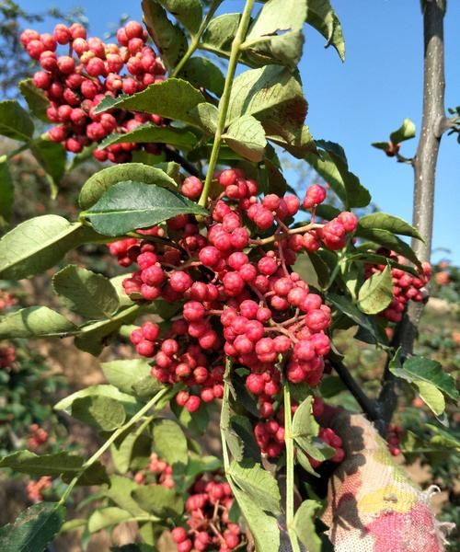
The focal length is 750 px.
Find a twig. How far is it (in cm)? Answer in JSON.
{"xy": [357, 391], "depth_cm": 28.6}
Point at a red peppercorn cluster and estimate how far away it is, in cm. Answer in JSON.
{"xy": [233, 293], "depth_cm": 21.8}
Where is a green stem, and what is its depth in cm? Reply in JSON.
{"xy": [111, 441], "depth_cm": 25.2}
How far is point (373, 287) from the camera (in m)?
0.25
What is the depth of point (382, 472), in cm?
24.9
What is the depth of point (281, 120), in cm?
20.7
